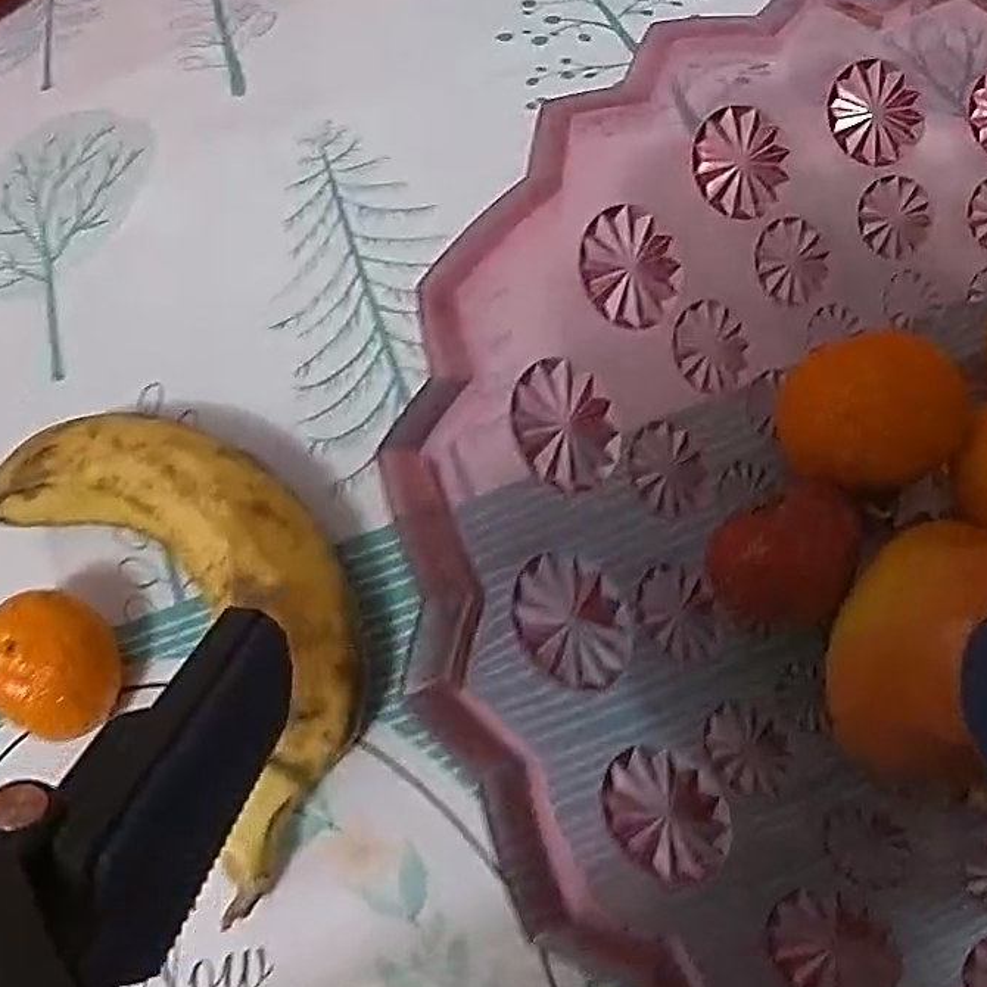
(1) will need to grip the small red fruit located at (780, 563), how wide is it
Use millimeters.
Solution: 32 mm
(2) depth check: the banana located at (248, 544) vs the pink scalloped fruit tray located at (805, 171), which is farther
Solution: The pink scalloped fruit tray
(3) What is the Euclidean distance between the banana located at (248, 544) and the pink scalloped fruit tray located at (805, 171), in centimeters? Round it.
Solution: 17 cm
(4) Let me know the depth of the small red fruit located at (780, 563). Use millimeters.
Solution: 184 mm
